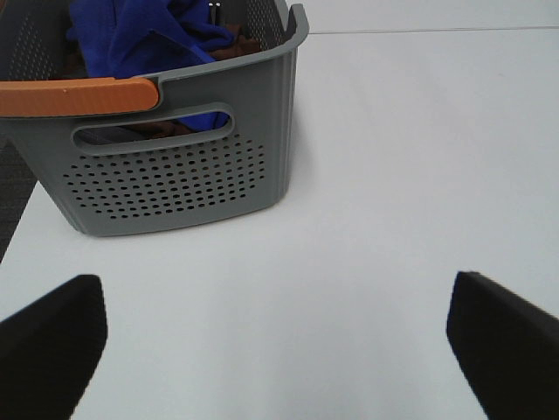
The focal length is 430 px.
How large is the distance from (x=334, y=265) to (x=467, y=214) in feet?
0.516

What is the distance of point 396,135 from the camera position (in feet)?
1.766

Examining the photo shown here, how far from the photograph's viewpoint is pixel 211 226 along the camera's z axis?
17.67 inches

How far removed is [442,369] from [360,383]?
0.068 m

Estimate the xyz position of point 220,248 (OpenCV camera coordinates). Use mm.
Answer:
(-57, 57, 431)

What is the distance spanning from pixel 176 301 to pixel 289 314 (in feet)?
0.339

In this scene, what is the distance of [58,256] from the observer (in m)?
0.427

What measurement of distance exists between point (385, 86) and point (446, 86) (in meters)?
0.084

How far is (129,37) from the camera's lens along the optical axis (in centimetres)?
47.8

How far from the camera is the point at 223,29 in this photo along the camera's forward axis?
536 mm

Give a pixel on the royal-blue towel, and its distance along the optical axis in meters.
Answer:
(149, 36), 0.458 meters

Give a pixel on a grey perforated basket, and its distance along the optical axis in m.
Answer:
(175, 175), 0.375 m

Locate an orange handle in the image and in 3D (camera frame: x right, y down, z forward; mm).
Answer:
[79, 95], at (-132, -63, 289)

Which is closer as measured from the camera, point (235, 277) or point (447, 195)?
point (235, 277)

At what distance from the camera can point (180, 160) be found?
362 mm

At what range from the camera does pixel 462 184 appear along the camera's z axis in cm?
48.3

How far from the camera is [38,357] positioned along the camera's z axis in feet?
0.291

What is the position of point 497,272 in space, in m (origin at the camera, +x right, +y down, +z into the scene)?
(0.207, 0.077, 0.409)

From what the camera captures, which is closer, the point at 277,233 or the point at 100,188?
the point at 100,188

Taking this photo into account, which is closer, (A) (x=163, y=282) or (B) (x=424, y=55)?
(A) (x=163, y=282)
